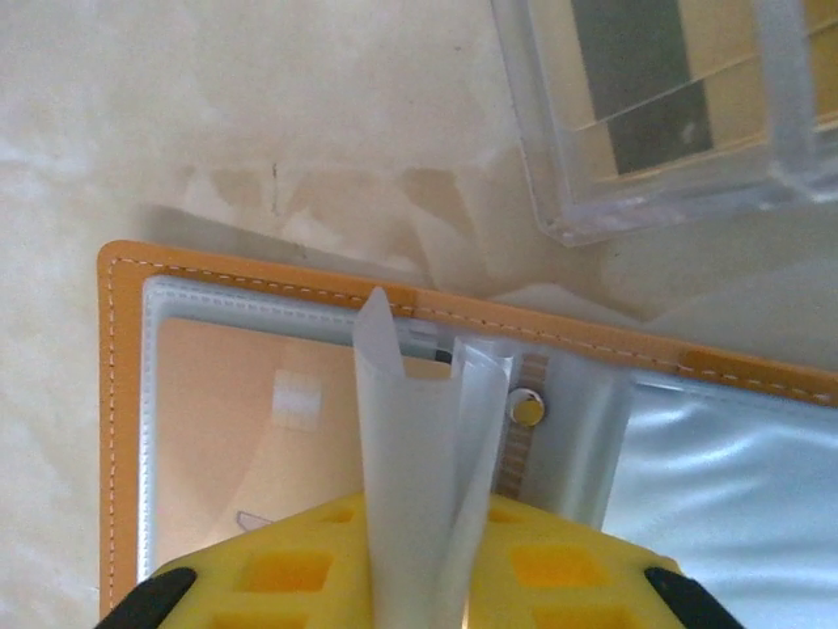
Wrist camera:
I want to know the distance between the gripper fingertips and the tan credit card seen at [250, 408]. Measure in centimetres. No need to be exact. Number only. 4
